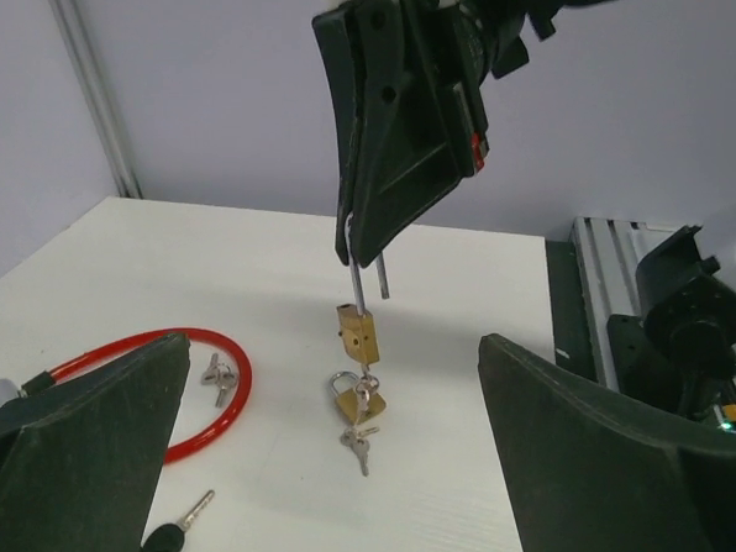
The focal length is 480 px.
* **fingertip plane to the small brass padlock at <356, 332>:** 0.06 meters
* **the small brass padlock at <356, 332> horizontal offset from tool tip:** 0.01 meters to the right
